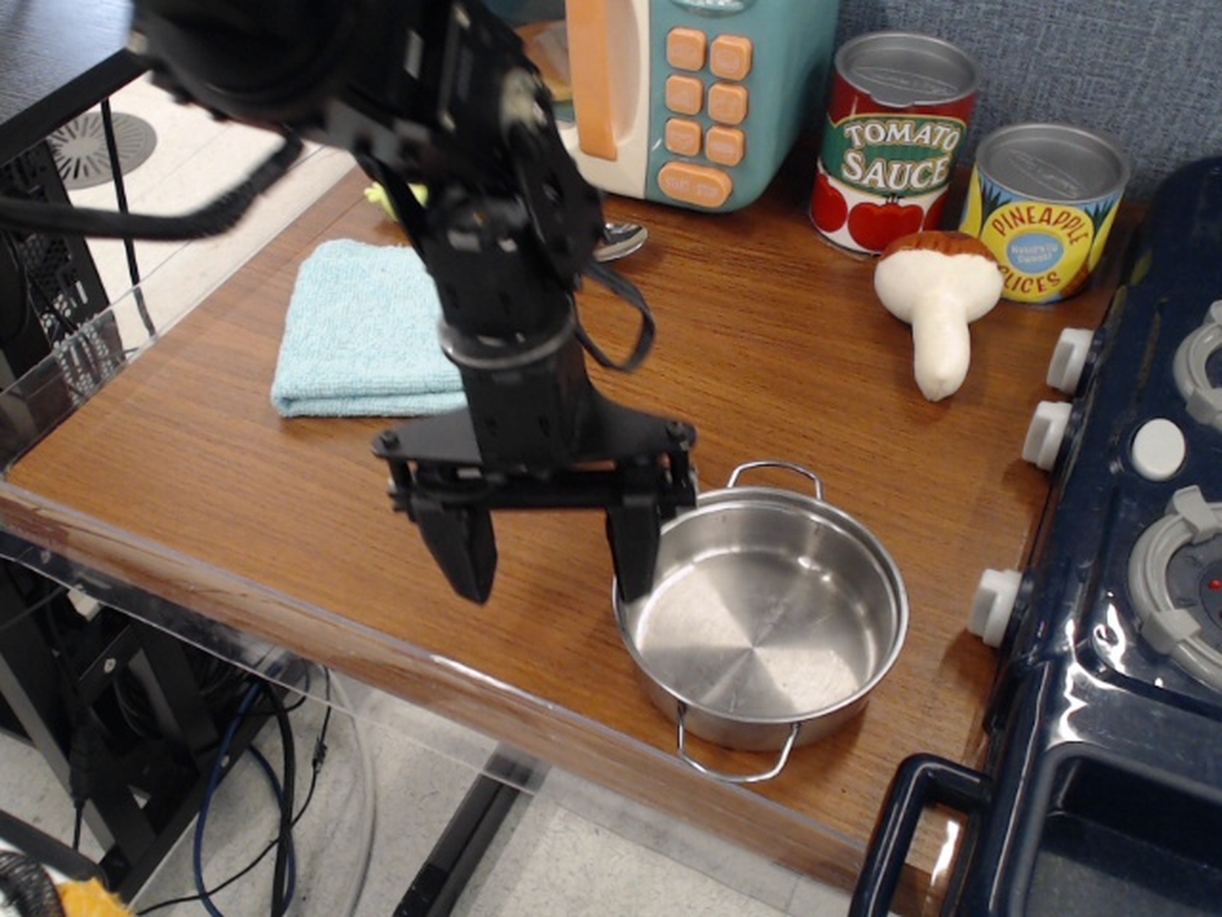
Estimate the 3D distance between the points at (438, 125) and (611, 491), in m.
0.15
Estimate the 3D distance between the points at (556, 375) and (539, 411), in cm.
1.4
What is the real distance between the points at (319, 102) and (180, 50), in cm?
2.6
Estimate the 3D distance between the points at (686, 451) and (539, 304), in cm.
7.2
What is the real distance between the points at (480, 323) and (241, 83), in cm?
12.1
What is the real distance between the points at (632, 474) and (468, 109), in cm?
14.7
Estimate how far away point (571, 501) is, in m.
0.38
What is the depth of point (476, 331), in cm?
32.4
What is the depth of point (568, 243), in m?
0.31
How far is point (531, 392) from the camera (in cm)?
33.6
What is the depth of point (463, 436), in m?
0.37
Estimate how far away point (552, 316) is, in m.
0.33
